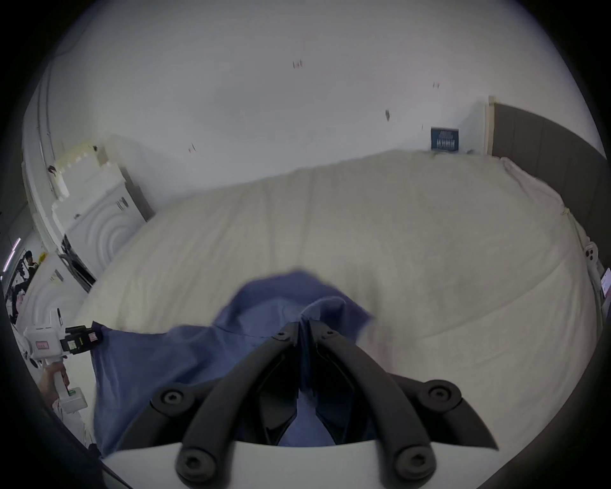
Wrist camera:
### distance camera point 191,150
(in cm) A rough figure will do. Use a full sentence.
The distance from the camera to point 191,150 is 77 cm.

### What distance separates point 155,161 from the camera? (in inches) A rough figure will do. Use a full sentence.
From the lens, point 155,161 is about 31 in away.

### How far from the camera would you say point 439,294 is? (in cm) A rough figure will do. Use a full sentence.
The distance between the lens and point 439,294 is 20 cm.

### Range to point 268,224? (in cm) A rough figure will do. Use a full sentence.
The distance from the camera to point 268,224 is 43 cm.

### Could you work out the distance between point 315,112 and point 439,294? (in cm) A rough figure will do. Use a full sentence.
A string stretched from point 315,112 to point 439,294 would measure 79 cm.

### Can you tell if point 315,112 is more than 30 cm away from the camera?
yes

